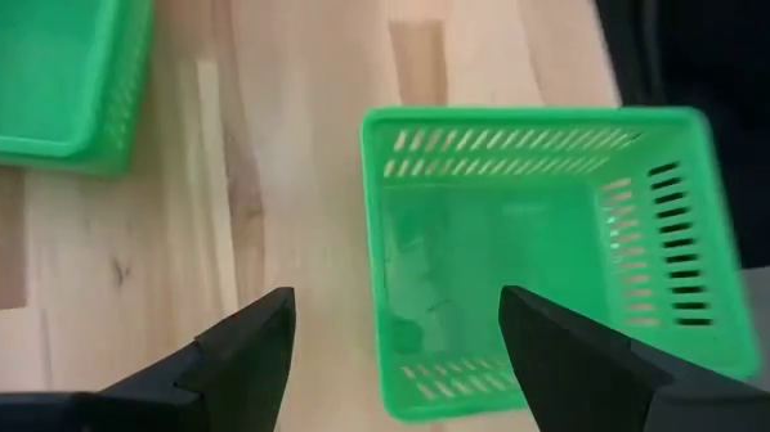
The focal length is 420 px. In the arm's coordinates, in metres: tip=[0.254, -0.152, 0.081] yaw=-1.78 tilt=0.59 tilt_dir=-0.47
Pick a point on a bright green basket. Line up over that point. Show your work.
Bright green basket: at (544, 259)
Where the gripper would land: (351, 316)
Gap right in the picture ~ 0.109 m
Gap up in the picture ~ 0.032 m
Picture right, in the arm's axes = (cos(yaw), sin(yaw)) = (cos(-1.78), sin(-1.78)) = (-0.208, -0.978)
Picture up, in the arm's axes = (-sin(yaw), cos(yaw)) = (0.978, -0.208)
Move = gap right * picture right + gap up * picture up = 0.109 * (-0.208, -0.978) + 0.032 * (0.978, -0.208) = (0.009, -0.113) m
Target = tip + move = (0.254, -0.152) + (0.009, -0.113) = (0.263, -0.265) m
Length of the move = sqrt(0.009**2 + (-0.113)**2) = 0.113 m
Lined up already (within 0.02 m)? 0.113 >= 0.02, so no
